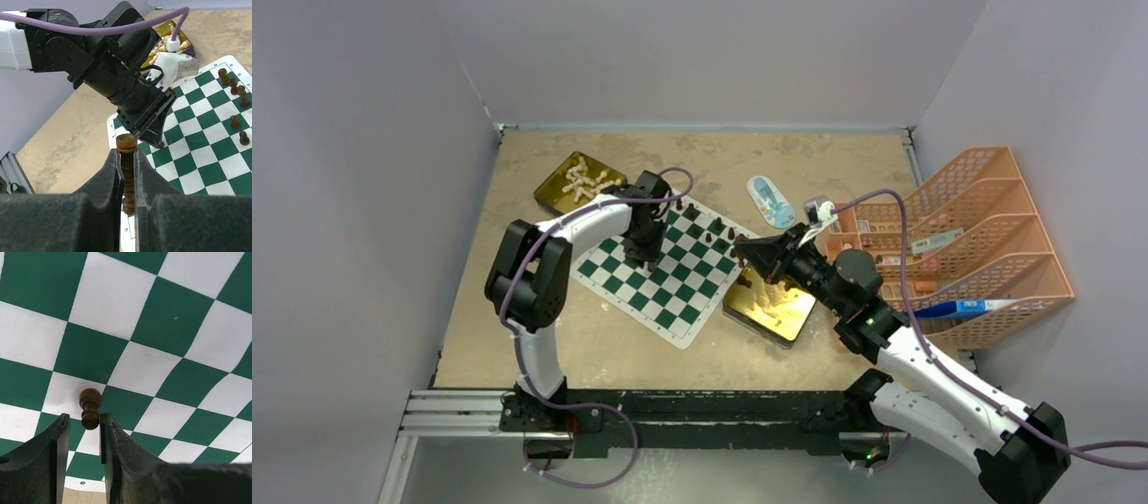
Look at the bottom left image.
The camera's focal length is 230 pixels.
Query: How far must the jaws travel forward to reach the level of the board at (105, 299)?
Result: About 31 mm
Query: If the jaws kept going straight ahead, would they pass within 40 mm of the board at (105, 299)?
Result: No
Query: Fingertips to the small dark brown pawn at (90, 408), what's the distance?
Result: About 7 mm
